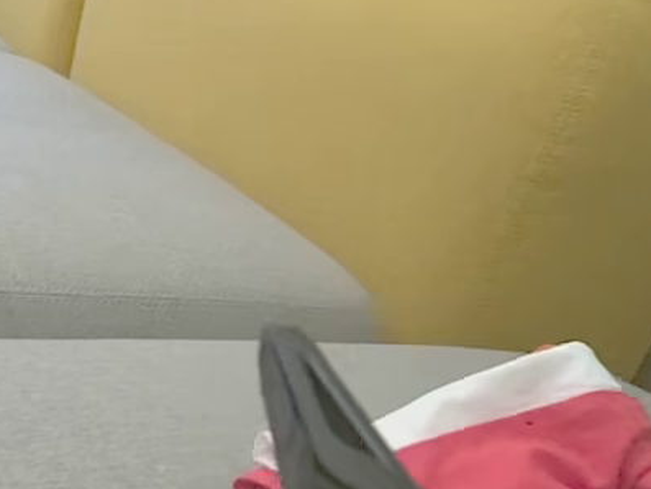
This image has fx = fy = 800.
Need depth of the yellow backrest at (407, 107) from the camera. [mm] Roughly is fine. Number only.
896

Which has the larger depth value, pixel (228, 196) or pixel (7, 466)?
pixel (228, 196)

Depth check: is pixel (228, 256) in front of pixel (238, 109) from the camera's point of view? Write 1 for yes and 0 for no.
1

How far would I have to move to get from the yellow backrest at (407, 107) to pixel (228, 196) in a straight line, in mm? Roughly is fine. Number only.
212

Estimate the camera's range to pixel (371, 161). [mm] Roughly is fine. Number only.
922

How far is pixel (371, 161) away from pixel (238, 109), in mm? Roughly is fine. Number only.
277

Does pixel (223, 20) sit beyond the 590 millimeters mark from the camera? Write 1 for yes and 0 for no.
1

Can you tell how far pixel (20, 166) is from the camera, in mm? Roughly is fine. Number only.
730

